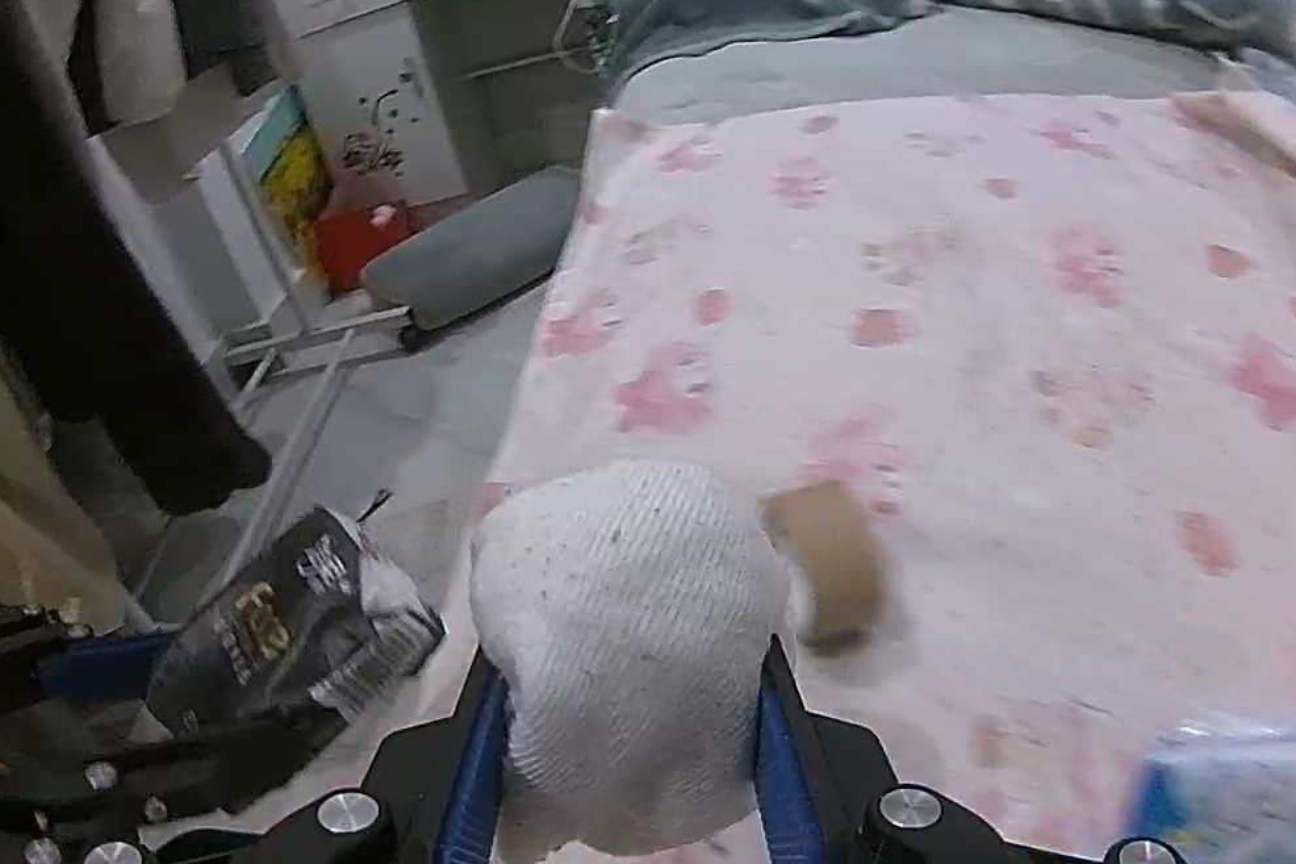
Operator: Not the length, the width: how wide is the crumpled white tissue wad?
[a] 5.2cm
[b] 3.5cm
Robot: b
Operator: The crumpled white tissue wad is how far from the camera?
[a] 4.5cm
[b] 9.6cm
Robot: b
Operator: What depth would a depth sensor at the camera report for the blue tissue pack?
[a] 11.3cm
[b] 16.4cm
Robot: a
